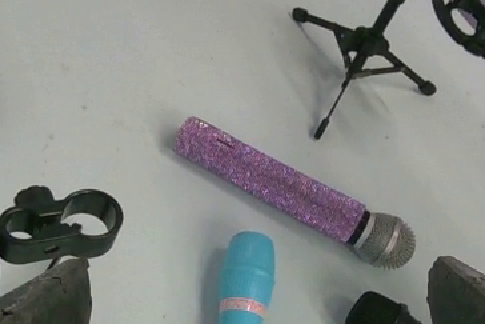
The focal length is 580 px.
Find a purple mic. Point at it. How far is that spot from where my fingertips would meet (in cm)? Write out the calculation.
Where the fingertips would meet: pixel (258, 275), depth ≈ 14.9 cm
Purple mic: pixel (376, 234), depth ≈ 50.8 cm
Forward = object depth - fingertip depth = 50.8 - 14.9 = 35.9 cm
Right of the fingertips ≈ 10.0 cm
Down from the fingertips ≈ 0.9 cm
Distance = sqrt(forward^2 + right^2 + down^2) = sqrt(35.9^2 + 10.0^2 + 0.9^2) = 37.3 cm
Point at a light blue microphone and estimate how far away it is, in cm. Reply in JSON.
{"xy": [247, 267], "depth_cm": 44.8}
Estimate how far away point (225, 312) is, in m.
0.44
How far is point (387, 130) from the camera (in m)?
0.65
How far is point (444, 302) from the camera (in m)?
0.14
